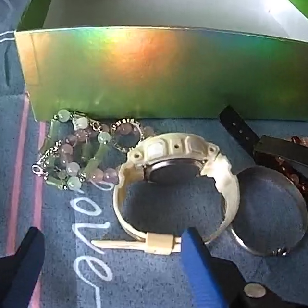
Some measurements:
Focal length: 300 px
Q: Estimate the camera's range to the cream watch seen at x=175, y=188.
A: Approx. 17.4 cm.
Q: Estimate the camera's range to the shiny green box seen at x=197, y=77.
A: Approx. 17.5 cm.
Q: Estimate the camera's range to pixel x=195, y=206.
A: Approx. 16.8 cm.
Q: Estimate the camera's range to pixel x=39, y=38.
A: Approx. 13.8 cm.
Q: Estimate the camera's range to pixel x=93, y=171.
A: Approx. 17.1 cm.
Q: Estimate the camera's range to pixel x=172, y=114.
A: Approx. 20.1 cm.
